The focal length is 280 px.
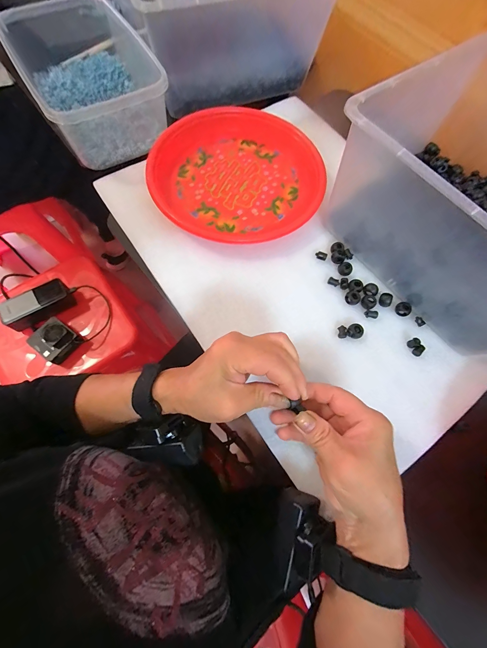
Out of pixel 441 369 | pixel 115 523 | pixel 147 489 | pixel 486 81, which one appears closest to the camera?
pixel 115 523

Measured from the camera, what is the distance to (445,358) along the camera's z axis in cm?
33.0

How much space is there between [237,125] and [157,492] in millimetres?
490

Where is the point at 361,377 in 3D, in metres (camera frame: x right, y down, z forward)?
(0.135, 0.062, 0.316)

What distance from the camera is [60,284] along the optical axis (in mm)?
595

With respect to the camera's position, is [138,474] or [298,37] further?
[298,37]

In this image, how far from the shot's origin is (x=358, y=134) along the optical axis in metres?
0.28

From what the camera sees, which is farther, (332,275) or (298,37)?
(298,37)

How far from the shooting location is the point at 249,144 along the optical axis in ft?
1.42

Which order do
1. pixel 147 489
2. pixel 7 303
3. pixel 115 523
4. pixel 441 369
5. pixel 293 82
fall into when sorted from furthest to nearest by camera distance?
1. pixel 7 303
2. pixel 293 82
3. pixel 441 369
4. pixel 147 489
5. pixel 115 523

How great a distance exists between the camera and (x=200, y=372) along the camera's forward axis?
226 millimetres

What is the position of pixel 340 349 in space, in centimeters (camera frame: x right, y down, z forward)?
(11.4, 3.1, 32.5)

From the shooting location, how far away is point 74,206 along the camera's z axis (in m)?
0.86

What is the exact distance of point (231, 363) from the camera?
0.725ft

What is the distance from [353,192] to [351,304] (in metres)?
0.16

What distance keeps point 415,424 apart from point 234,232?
0.31 meters

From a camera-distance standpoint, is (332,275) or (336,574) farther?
(332,275)

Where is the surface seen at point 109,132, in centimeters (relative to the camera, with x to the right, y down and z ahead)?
(-20.2, -28.9, 41.8)

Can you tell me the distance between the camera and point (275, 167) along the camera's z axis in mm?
417

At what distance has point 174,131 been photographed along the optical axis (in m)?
0.40

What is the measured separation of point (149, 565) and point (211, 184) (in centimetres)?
42.4

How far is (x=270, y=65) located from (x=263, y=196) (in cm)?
23.9

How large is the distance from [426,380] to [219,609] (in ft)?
0.96
